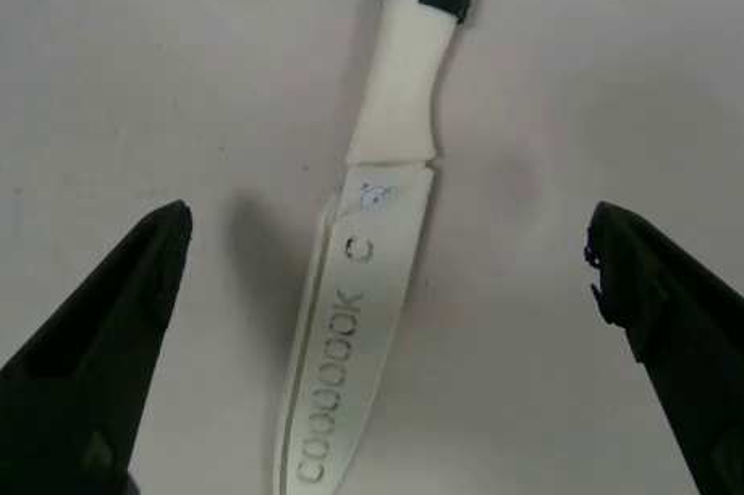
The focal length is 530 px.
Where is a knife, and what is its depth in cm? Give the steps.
Location: (369, 222)
Opposite edges: (324, 210), (420, 234)
Size in pixels = √((420 − 324)² + (234 − 210)²) = 99 px
Physical size ≈ 2.7 cm
Distance from the camera = focal length × physical size ÷ size in pixels = 530 × 2.7 ÷ 99 = 14.5 cm
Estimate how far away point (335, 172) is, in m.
0.152
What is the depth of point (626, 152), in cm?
15.3
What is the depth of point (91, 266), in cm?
15.4
